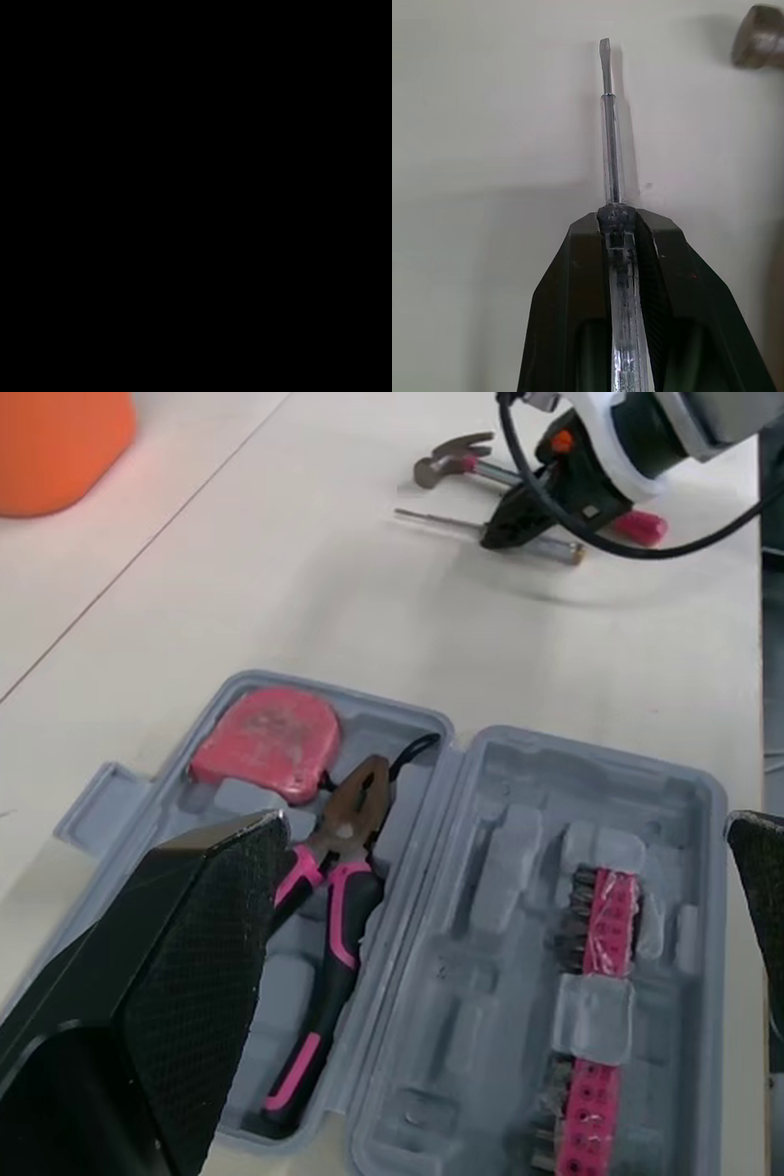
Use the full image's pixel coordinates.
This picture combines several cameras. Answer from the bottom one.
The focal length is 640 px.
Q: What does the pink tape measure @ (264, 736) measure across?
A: 6.0 centimetres
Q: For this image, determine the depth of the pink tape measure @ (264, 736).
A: 30.1 centimetres
